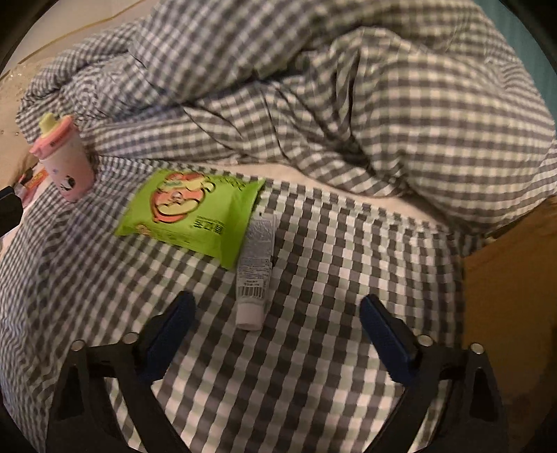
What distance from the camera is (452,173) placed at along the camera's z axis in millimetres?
150

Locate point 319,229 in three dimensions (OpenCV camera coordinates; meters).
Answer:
(0.040, -0.004, 0.207)

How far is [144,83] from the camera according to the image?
7.08 inches

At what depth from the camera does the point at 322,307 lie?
0.161 metres

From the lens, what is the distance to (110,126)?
0.813 feet

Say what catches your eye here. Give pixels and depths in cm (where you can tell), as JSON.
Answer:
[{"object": "small white tube", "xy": [254, 275], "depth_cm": 16.8}, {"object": "brown cardboard box", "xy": [512, 279]}, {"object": "green pack", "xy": [195, 213], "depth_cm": 17.2}, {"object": "bottle", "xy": [66, 160]}]

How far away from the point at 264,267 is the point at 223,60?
21.2 cm

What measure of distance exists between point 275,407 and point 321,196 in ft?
0.670

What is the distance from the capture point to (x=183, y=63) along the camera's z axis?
0.158m

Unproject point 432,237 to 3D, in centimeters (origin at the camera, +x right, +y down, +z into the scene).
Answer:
(16.8, 0.4, 19.2)

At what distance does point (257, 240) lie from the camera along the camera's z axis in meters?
0.195

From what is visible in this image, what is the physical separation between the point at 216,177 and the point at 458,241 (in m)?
0.274

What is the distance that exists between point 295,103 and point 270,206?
12.2cm

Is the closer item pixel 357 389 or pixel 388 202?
pixel 357 389

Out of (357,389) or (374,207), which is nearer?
(357,389)

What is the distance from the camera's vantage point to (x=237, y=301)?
155mm

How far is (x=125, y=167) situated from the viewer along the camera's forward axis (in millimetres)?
270

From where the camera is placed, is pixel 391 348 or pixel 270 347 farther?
pixel 270 347
